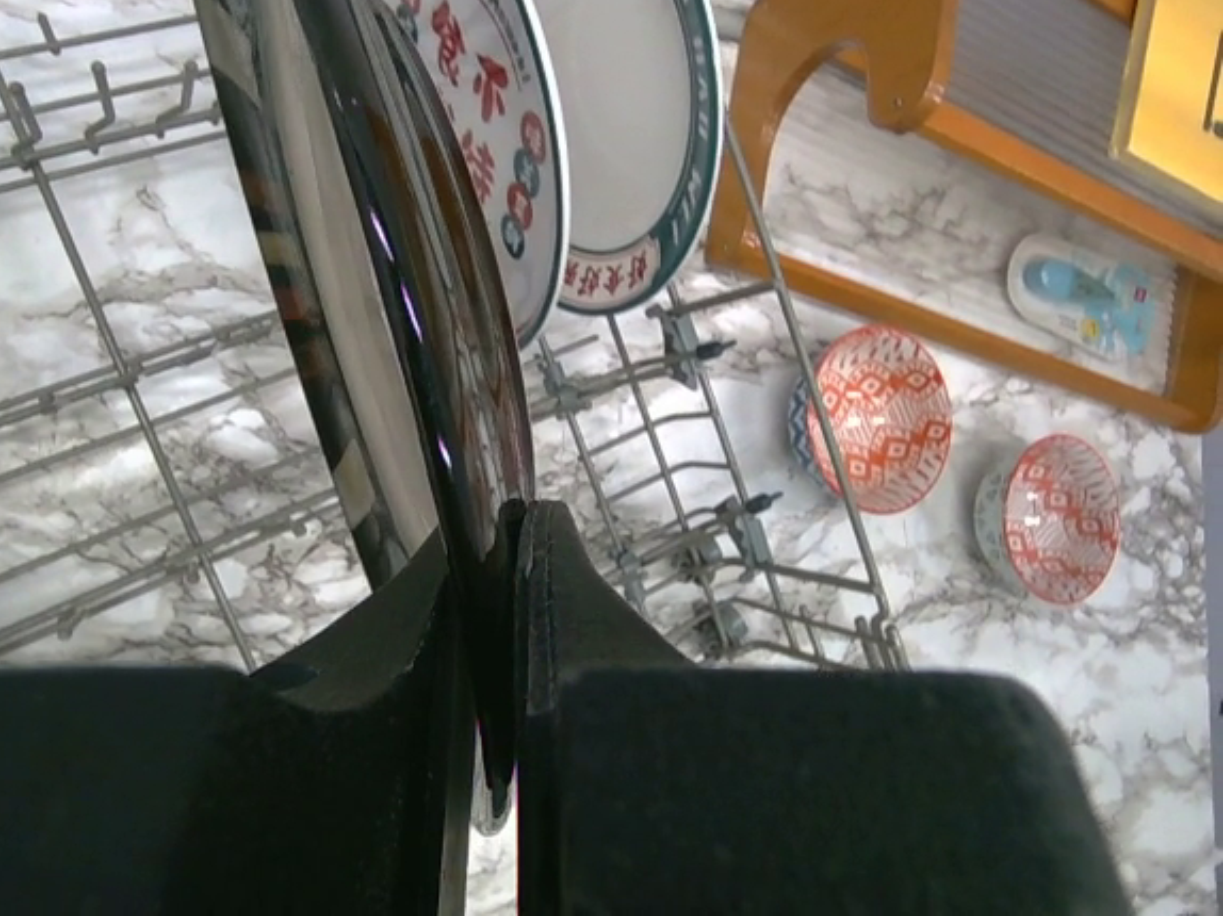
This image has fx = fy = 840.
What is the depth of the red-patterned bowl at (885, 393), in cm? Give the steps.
True size ~ 11.6 cm
Opposite edges: (862, 328), (919, 499)
Size in the image = sqrt((919 - 862)**2 + (499 - 328)**2) = 180 px
Distance = focal length * true size / size in the image = 840 * 11.6 / 180 = 54.1 cm
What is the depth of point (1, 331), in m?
0.384
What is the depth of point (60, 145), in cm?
39.2
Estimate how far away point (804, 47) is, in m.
0.487
